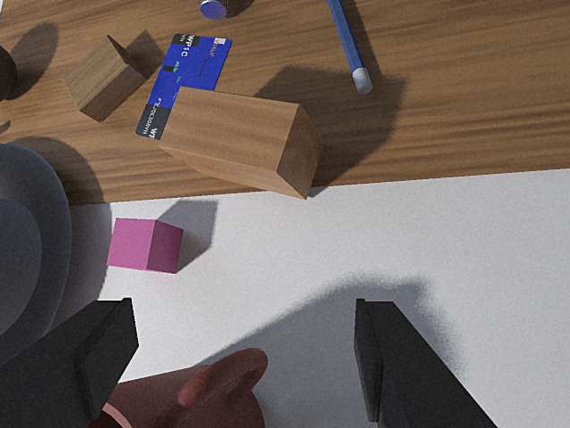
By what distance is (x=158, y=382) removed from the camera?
0.186 m

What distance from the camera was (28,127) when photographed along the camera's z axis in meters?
0.348

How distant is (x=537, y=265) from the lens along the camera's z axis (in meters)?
0.197

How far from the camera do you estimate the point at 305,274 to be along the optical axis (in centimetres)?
23.7

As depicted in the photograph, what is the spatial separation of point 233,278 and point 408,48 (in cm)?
18.0

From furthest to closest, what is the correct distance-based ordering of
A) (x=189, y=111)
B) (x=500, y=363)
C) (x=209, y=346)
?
(x=209, y=346) → (x=189, y=111) → (x=500, y=363)

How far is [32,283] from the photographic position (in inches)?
11.77

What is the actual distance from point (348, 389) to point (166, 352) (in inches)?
4.62

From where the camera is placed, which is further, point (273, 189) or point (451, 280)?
point (273, 189)

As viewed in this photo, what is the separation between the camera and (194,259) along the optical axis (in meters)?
0.265

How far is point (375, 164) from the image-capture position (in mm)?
235

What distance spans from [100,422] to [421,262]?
18.6 centimetres

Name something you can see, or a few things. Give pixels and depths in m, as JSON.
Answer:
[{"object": "card", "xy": [183, 69], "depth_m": 0.302}, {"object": "pencil", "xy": [350, 46], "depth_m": 0.249}, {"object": "block", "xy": [244, 140], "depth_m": 0.209}, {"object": "cube", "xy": [145, 245], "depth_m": 0.243}]

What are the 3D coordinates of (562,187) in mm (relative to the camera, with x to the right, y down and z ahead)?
(142, -13, 201)

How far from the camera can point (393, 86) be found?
243 mm

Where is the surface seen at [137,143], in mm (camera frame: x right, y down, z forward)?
(-111, -53, 302)

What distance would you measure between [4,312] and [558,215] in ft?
1.215

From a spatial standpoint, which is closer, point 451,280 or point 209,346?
point 451,280
